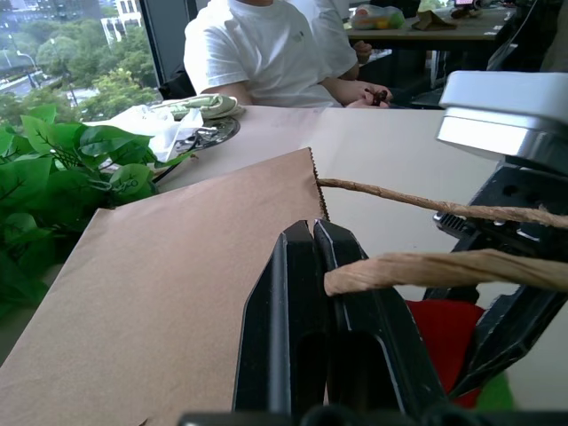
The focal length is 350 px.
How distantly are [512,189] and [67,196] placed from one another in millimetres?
373

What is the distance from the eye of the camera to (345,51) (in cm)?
107.0

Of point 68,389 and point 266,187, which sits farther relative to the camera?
point 266,187

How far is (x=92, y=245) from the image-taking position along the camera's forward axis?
0.616 ft

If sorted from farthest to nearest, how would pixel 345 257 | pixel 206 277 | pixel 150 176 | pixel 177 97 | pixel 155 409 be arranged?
1. pixel 177 97
2. pixel 150 176
3. pixel 206 277
4. pixel 155 409
5. pixel 345 257

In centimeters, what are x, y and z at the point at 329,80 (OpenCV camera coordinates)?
(12.1, -39.8, 101.7)

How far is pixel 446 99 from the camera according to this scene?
0.135 meters

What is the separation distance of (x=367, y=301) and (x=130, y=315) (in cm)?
11.4

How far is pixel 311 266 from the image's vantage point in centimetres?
7.0

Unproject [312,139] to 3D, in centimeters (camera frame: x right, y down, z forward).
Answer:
(4.2, -12.8, 58.5)

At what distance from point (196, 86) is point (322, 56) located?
38.4 centimetres

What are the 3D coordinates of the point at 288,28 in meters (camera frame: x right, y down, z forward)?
(0.002, -0.507, 0.934)

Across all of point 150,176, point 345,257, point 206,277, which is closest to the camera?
point 345,257

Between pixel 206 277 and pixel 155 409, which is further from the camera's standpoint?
pixel 206 277

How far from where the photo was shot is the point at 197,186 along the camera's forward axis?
0.200 meters

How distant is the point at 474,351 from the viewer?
134 mm

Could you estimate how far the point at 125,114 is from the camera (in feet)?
2.178

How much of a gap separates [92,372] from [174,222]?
0.252 feet

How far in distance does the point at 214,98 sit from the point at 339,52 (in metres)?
0.558

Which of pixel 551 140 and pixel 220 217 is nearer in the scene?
pixel 551 140

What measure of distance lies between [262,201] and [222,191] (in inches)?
1.25

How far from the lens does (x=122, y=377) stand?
0.394ft

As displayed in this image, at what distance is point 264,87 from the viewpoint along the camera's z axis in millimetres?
940
